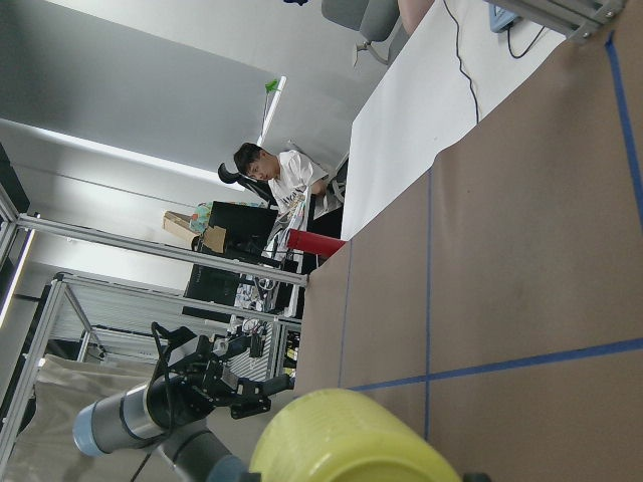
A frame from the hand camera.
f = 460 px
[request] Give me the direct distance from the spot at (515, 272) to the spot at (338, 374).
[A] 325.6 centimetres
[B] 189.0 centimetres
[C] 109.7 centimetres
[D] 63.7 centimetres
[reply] D
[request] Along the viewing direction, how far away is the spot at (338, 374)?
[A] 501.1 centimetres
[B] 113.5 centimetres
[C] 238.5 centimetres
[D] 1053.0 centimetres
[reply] B
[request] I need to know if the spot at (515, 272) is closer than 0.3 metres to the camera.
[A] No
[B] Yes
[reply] A
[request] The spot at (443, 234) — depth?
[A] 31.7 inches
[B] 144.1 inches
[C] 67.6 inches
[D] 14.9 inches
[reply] A
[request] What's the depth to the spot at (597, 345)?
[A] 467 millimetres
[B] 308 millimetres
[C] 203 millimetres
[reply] A
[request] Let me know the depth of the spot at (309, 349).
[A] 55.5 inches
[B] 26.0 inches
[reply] A
